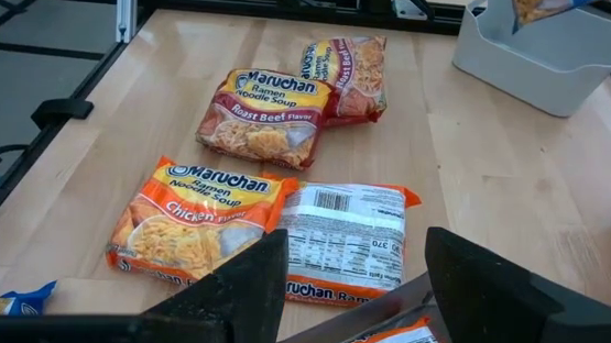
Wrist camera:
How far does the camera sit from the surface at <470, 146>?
0.407 m
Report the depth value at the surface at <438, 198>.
0.357 m
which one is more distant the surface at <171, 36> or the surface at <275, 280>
The surface at <171, 36>
